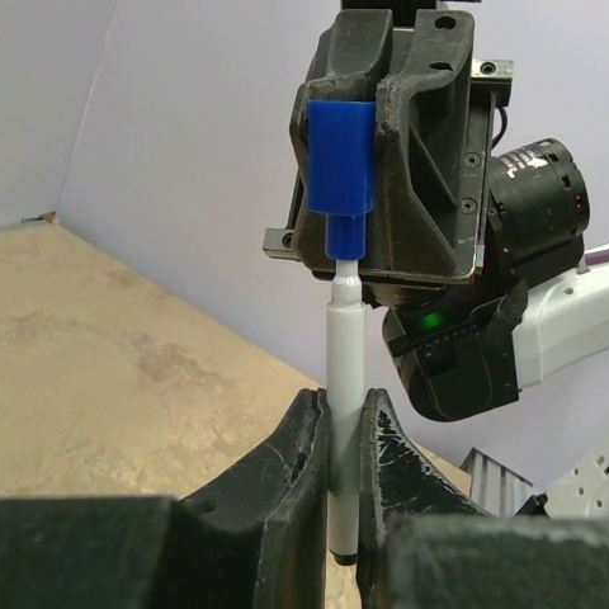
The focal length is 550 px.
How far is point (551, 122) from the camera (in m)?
0.654
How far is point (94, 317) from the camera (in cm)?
65.0
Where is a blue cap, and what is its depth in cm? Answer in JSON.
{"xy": [341, 180], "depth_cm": 11.2}
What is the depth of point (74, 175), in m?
0.818
